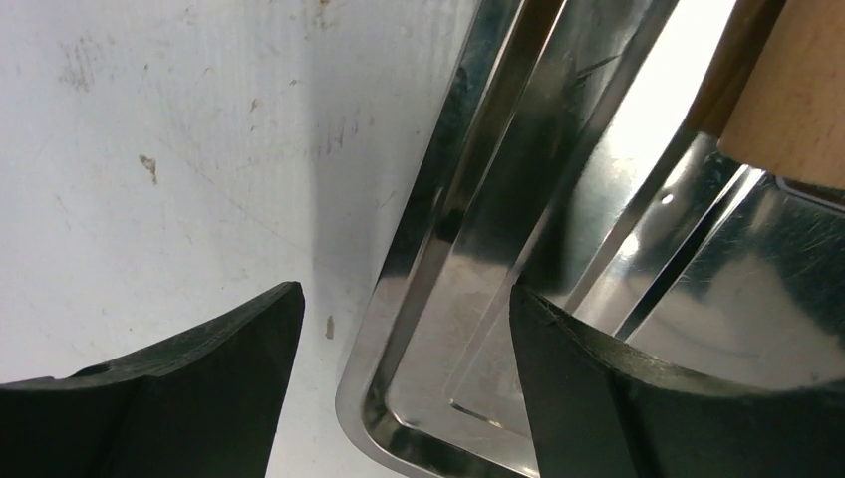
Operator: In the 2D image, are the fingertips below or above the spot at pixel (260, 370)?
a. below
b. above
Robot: b. above
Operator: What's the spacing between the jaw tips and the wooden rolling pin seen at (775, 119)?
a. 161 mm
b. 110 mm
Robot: b. 110 mm
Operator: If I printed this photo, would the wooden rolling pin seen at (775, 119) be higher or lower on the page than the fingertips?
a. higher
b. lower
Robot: a. higher
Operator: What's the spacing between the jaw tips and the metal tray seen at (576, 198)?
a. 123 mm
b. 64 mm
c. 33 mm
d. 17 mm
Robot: b. 64 mm
